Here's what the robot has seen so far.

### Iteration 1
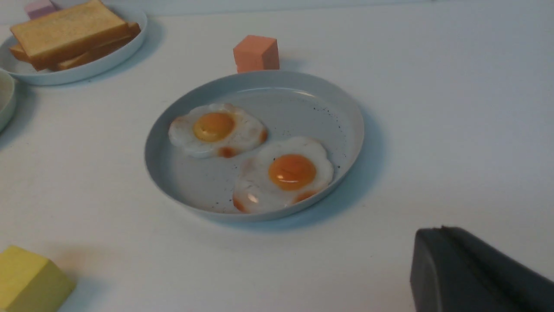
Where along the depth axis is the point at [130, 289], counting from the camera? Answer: about 10.3in
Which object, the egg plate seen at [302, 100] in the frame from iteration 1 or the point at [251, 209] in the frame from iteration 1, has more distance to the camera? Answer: the egg plate seen at [302, 100] in the frame from iteration 1
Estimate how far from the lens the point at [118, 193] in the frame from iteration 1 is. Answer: about 12.8in

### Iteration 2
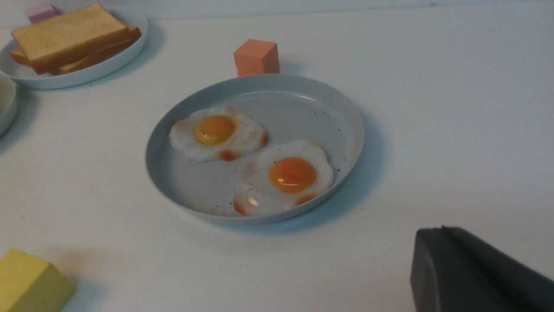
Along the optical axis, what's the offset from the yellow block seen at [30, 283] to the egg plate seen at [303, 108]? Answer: about 5.9in
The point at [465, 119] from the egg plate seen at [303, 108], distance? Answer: about 5.8in
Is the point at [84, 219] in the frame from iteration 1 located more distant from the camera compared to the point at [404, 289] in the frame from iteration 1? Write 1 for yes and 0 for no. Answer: 1
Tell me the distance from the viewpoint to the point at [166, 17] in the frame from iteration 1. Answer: about 22.5in
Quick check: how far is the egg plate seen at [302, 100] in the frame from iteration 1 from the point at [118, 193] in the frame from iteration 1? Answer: about 7.3in
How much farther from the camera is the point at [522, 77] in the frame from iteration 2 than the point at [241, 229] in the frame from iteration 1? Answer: 3.9in
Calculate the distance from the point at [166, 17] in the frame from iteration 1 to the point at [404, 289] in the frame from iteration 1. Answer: about 19.8in
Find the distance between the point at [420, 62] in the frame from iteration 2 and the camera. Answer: about 16.7in
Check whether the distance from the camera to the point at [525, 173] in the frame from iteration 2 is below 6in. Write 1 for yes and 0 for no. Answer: 0
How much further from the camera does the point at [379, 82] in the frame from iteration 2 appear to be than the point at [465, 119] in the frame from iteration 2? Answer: about 2.2in
